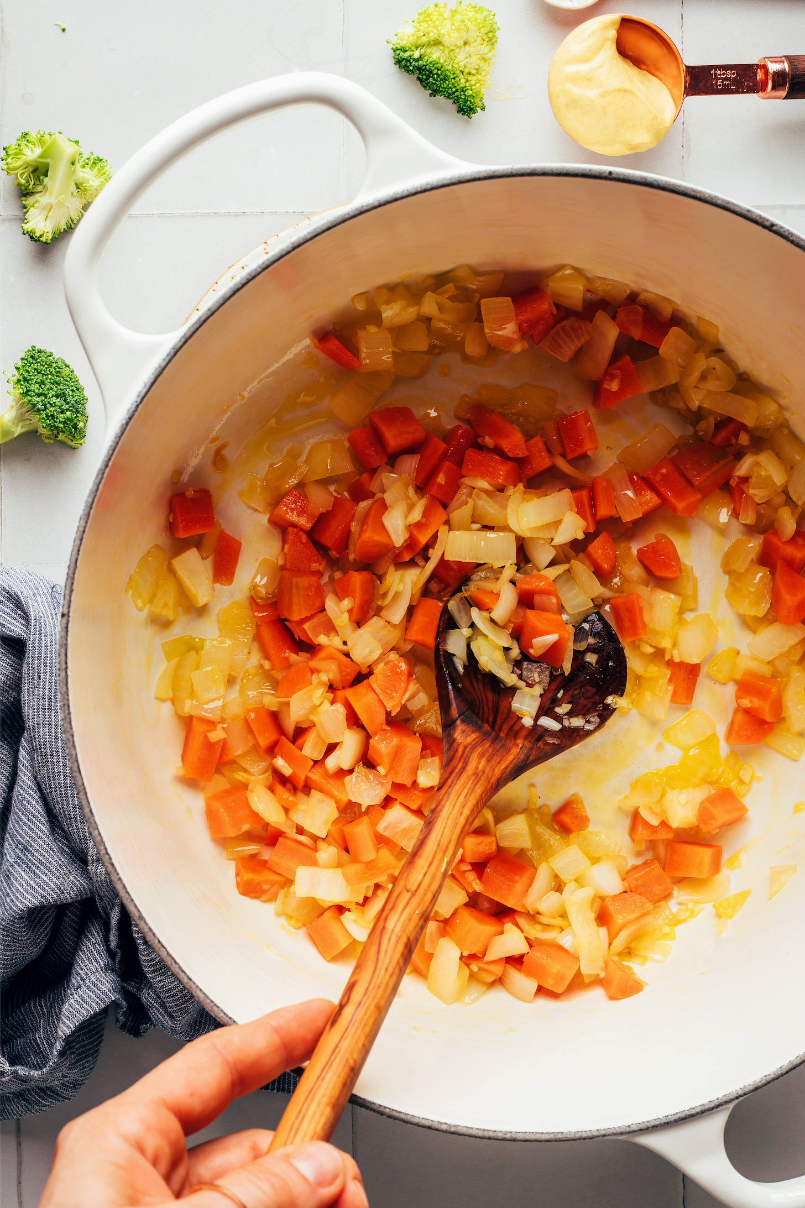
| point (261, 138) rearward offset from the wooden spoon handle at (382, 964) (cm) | 7.7 |
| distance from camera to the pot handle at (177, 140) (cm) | 25.2 |
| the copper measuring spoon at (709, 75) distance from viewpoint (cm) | 33.5 |
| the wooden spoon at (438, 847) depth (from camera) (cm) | 29.7 |
